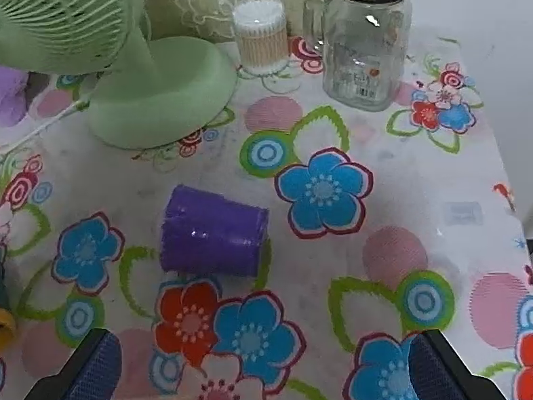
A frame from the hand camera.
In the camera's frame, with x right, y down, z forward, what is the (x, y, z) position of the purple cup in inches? (-1.5, 0.3, 11.4)
